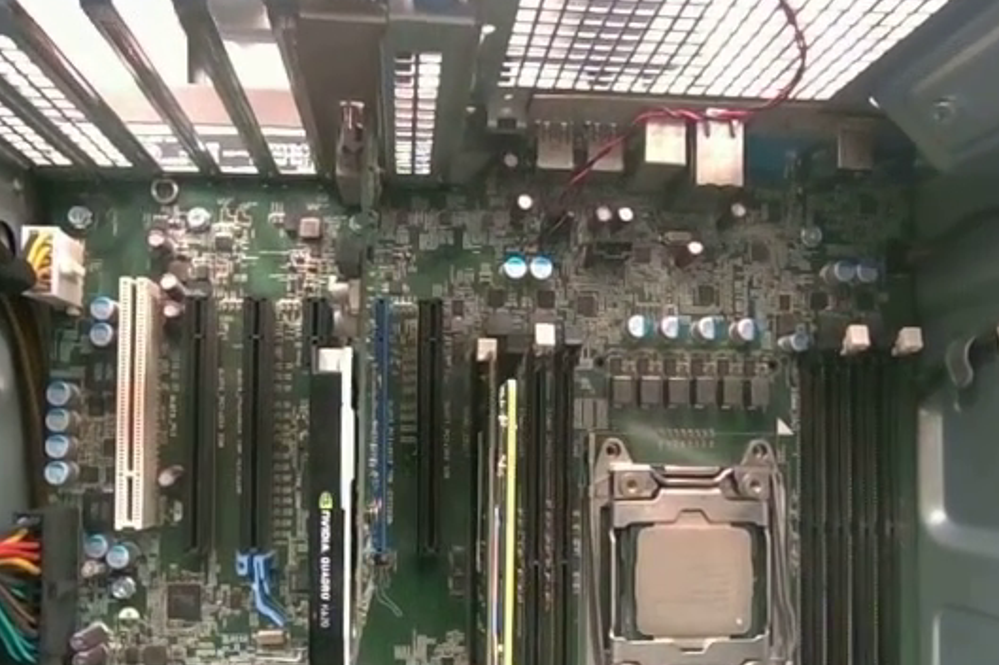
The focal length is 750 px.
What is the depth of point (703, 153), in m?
0.25
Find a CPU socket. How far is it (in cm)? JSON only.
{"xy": [690, 607], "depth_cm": 27.0}
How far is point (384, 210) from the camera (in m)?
0.28
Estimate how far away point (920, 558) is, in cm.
28.3
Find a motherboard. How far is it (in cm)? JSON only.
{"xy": [422, 444], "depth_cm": 26.5}
